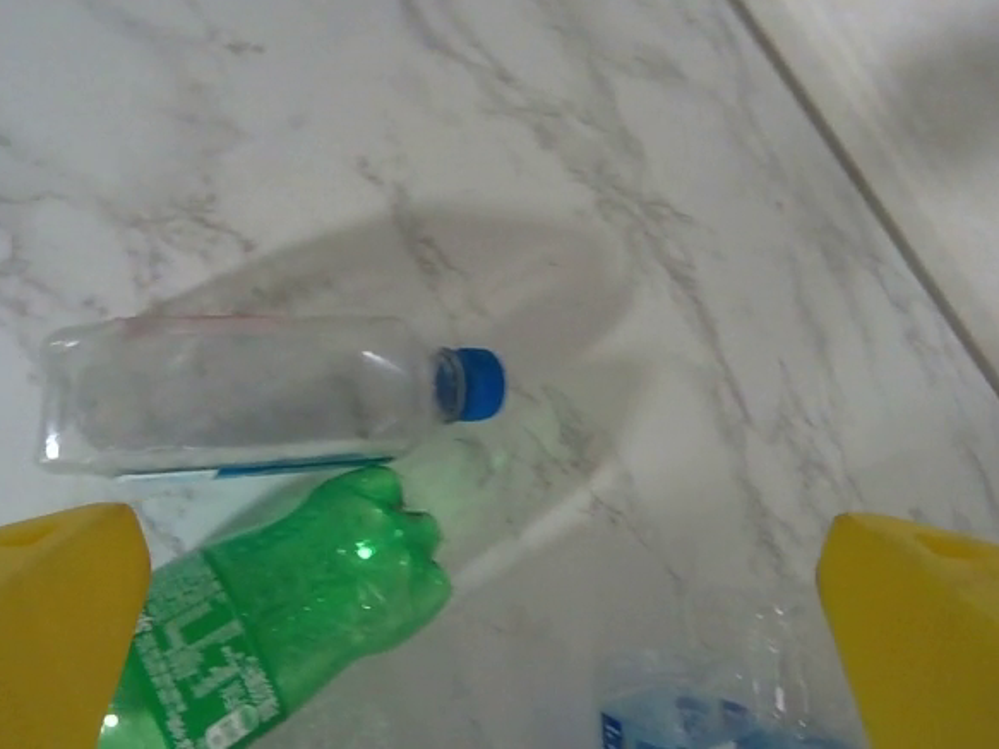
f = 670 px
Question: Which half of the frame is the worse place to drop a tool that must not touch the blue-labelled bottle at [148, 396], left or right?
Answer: left

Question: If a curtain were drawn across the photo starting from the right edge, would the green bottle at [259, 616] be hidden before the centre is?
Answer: no

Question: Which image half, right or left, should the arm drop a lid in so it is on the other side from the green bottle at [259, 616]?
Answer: right

